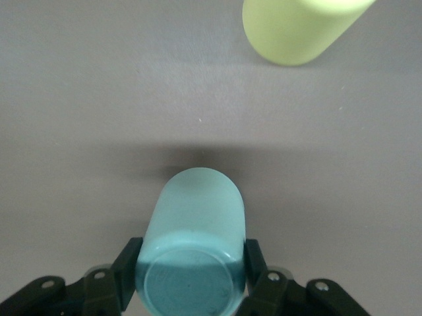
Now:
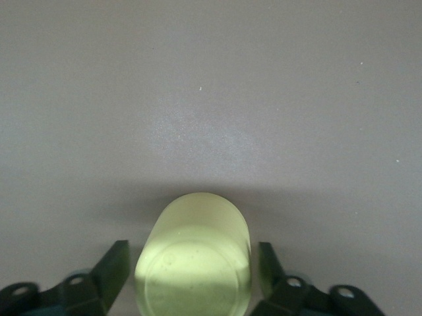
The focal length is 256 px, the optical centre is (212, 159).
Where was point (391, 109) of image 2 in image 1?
out of view
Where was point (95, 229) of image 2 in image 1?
[182, 9]
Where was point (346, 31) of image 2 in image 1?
out of view
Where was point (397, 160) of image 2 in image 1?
out of view
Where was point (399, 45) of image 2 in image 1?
out of view
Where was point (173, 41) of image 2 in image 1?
out of view
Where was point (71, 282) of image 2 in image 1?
on the gripper
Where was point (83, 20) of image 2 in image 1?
out of view
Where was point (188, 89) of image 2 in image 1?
out of view
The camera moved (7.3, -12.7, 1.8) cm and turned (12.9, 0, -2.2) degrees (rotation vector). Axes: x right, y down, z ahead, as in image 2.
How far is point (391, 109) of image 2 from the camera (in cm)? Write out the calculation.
Match in image 1: out of view, so can't triangulate
Estimated depth ≈ 20.2 cm
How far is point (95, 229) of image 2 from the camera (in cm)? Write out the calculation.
Match in image 1: (182, 9)
Lens distortion: small
Corrected for the turn = (182, 9) rotated by (-12.9, 0, 2.2) degrees = (189, 78)
Disparity in y = 78 − 229 = -151 px
Pixels from centre = 78 − 159 = -81 px
Depth = (focal length × move down − pixels from centre × move ahead) / disparity = (256 × (-12.7) − (-81) × 1.8) / (-151) = (-3251.2 − (-145.8)) / (-151) = -3105.4 / (-151) = 20.6 cm
